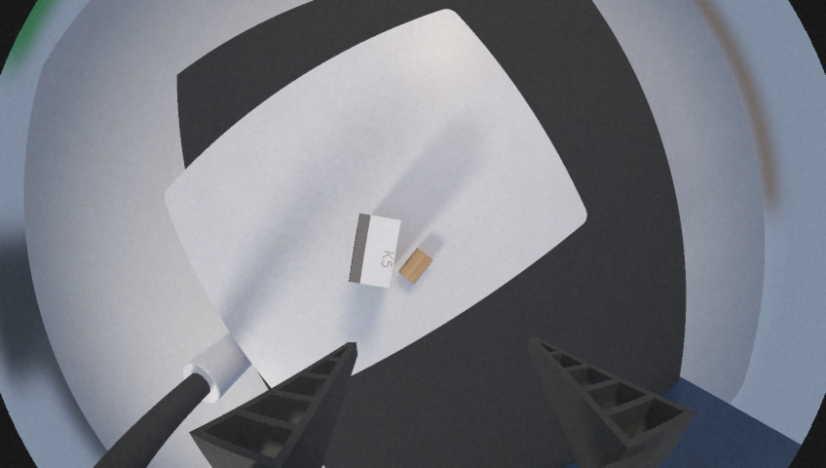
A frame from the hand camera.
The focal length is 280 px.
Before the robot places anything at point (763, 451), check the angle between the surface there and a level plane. approx. 90 deg
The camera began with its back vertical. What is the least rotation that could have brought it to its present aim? approx. 85 deg
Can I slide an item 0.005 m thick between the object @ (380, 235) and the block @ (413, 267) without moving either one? yes
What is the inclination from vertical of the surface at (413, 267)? approx. 89 deg
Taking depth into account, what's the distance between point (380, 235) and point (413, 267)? approx. 0.110 m
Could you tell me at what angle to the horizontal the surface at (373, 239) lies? approx. 0 deg
